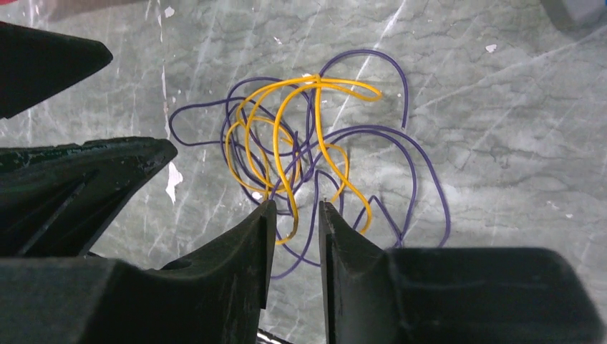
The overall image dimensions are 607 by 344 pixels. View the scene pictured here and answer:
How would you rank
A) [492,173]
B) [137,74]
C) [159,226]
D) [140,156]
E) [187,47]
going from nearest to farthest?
[140,156]
[492,173]
[187,47]
[137,74]
[159,226]

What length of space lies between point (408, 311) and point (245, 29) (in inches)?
7.91

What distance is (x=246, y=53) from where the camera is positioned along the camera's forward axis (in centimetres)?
20.1

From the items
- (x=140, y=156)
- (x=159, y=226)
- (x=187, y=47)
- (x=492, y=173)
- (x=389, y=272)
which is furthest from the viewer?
(x=159, y=226)

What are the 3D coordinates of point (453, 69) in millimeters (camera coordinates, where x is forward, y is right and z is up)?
(160, 75, 52)

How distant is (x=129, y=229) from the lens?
0.310m

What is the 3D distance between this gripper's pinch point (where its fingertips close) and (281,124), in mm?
77

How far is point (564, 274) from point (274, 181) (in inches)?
7.77

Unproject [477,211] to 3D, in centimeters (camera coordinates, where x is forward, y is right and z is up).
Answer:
(17.7, 9.6, -2.3)

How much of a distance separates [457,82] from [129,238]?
32.4 cm

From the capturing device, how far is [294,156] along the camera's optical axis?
0.692 feet

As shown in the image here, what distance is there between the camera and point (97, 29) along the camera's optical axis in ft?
0.797

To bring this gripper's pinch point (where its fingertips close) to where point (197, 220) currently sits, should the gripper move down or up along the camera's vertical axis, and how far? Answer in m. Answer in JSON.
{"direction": "down", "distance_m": 0.024}

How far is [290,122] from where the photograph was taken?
0.671 feet

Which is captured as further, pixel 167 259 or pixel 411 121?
pixel 167 259

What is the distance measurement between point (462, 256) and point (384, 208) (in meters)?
0.167

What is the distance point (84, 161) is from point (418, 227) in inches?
6.94

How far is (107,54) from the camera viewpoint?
7.36 inches

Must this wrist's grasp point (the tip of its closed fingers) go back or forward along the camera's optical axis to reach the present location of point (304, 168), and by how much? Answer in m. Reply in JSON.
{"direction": "forward", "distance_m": 0.062}

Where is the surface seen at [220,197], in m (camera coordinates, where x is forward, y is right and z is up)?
(0.249, -0.071, -0.021)

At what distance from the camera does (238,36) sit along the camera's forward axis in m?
0.200

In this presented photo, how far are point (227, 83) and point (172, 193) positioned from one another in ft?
0.380

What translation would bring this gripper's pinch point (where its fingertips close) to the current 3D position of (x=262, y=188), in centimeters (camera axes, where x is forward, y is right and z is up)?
(8.1, -2.9, 0.6)

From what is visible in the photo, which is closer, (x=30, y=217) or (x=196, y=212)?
(x=30, y=217)

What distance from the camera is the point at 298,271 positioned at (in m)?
0.242

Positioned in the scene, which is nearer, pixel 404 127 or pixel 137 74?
pixel 404 127

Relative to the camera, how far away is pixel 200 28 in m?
0.208
